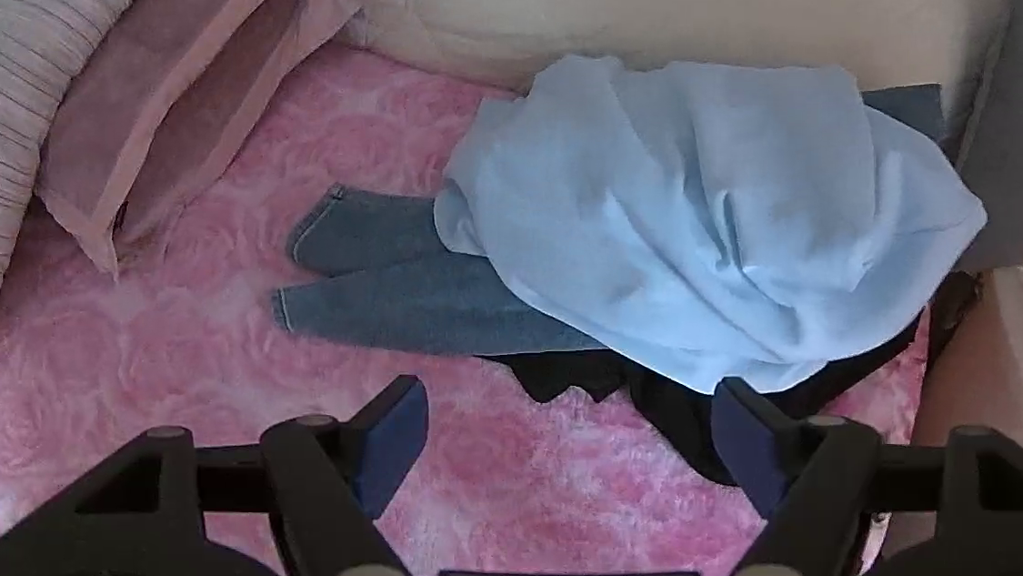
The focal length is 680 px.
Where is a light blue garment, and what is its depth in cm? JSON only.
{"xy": [712, 220], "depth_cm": 44.4}
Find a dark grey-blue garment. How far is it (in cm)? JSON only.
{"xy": [399, 289], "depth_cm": 58.7}
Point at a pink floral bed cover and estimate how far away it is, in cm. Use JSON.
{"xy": [85, 359], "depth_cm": 55.7}
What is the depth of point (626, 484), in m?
0.496
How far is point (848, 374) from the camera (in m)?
0.517
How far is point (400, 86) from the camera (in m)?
0.799
